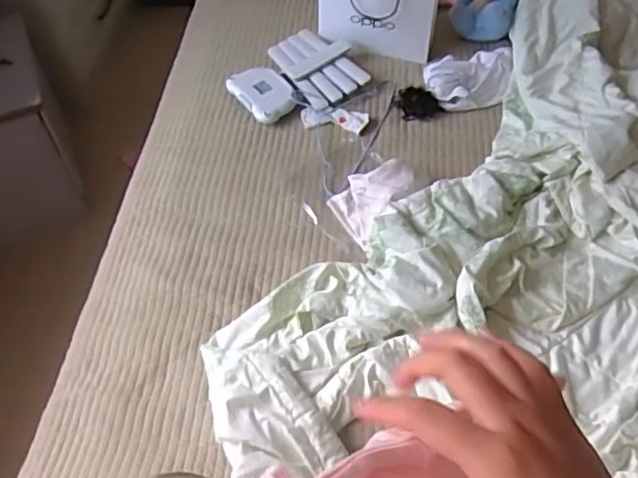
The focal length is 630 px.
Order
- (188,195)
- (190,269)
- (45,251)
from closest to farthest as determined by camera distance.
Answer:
(190,269) → (188,195) → (45,251)

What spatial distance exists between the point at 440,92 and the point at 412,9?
0.682ft

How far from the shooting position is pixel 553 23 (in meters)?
1.48

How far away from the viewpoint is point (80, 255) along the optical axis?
197.5 cm

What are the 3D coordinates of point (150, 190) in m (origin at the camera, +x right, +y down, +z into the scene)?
(-0.358, -0.103, 1.331)

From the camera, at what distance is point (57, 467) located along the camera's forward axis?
1000 millimetres

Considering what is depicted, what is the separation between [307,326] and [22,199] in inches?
44.23

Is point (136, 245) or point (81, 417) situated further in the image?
point (136, 245)

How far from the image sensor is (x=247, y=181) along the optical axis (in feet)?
4.37

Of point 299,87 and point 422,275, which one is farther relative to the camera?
point 299,87

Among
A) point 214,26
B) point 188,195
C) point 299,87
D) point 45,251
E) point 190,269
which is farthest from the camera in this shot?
point 45,251

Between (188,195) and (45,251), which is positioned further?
(45,251)

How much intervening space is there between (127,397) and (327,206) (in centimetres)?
51.4

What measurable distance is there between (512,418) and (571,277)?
0.91m

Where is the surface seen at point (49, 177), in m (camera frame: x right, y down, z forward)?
(-0.777, -0.178, 1.811)

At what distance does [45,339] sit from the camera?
1974 mm

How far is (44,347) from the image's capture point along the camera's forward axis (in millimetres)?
1971

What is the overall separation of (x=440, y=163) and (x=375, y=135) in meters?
0.16

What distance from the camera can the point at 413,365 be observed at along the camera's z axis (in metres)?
0.33

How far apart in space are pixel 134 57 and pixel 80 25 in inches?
13.94

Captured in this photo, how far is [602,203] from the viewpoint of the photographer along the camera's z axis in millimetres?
1206

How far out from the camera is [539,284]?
1141 millimetres

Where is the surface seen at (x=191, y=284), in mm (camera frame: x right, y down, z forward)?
(-237, 84, 1165)
